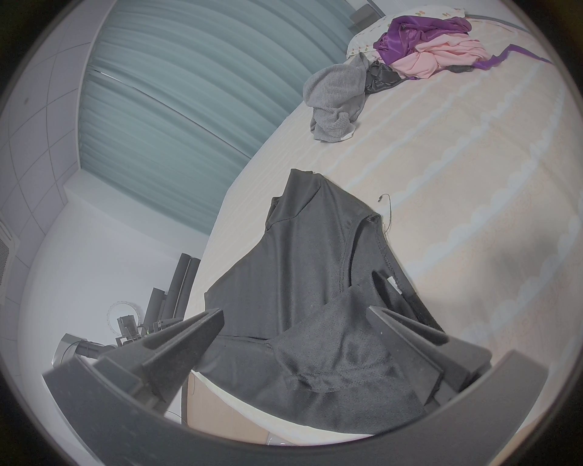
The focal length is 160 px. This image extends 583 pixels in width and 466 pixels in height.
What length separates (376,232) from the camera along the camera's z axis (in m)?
0.164

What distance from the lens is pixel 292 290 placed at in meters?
0.224

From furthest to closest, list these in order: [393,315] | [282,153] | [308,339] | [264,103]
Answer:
1. [264,103]
2. [282,153]
3. [308,339]
4. [393,315]

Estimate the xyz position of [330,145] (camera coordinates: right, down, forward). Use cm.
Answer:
(8.9, -19.9, 32.5)

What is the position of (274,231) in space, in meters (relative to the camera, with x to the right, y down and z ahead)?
(-0.034, -0.002, 0.318)

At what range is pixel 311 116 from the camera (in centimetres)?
54.7

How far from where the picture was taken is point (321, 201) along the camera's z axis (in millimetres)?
258

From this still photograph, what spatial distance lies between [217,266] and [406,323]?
0.643m

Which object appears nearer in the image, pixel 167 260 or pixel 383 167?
pixel 383 167

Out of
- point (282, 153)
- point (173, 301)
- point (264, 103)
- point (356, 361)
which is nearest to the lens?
point (356, 361)

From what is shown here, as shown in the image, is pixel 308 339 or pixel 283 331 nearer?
pixel 308 339

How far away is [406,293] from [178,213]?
269.7 centimetres

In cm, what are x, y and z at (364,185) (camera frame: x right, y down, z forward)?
(10.5, -6.8, 20.7)

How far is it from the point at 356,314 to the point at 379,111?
36.2 centimetres

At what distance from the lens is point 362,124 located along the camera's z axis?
268mm

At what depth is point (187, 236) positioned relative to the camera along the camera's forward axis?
2.218 metres

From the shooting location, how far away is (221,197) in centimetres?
194.0

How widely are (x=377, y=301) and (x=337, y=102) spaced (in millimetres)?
375

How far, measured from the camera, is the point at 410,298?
0.109m

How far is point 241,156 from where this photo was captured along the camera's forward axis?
153.0 cm

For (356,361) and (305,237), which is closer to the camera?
(356,361)

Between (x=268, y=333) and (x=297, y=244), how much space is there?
0.497 feet
